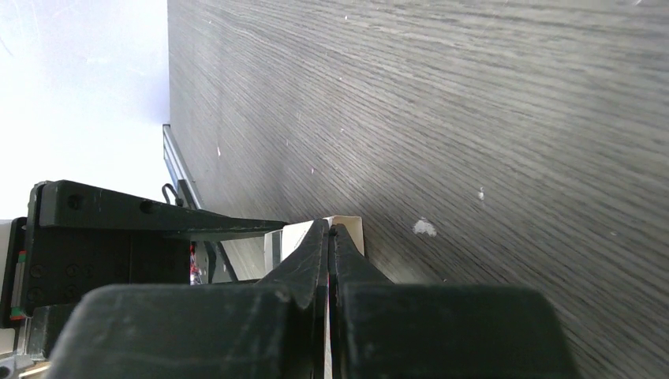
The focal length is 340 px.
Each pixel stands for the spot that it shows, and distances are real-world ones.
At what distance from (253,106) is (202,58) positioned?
16.5 cm

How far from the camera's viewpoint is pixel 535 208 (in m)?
0.090

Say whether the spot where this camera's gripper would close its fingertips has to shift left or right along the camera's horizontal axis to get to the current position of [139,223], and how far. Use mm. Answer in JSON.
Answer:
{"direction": "left", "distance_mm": 100}

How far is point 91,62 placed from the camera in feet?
1.884

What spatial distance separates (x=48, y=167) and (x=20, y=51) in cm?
20.2

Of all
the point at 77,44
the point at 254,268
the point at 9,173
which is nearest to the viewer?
the point at 254,268

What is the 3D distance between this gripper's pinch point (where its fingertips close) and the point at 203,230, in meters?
0.085

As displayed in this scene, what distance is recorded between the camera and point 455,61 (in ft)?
0.348

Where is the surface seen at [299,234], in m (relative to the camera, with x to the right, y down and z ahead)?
(-0.019, 0.022, 0.173)

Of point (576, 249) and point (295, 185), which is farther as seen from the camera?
point (295, 185)

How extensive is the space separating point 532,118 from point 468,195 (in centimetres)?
2.9

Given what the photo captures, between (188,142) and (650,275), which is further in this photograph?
(188,142)

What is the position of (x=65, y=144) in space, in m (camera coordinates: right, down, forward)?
(-0.494, -0.084, 0.615)

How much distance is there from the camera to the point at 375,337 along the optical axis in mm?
31

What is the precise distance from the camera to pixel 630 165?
7.2 cm

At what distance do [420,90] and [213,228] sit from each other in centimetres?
13.9

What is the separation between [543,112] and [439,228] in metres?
0.049

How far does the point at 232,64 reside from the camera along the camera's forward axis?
0.288 m

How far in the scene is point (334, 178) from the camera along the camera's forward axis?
171mm

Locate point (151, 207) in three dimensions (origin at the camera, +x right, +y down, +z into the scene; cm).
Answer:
(-10.0, 0.9, 18.4)

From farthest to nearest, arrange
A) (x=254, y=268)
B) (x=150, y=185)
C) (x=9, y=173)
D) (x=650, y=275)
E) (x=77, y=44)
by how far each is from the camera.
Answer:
(x=150, y=185)
(x=9, y=173)
(x=77, y=44)
(x=254, y=268)
(x=650, y=275)

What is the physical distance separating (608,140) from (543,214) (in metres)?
0.023

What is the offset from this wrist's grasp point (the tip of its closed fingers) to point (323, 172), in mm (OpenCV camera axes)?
(-4, -26, 30)

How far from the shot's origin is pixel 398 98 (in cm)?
12.9

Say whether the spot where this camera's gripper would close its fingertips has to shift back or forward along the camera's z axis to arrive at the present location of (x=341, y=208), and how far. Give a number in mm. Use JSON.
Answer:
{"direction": "forward", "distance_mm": 19}

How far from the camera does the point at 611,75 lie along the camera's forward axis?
0.073m

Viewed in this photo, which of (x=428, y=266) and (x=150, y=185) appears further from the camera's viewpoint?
(x=150, y=185)
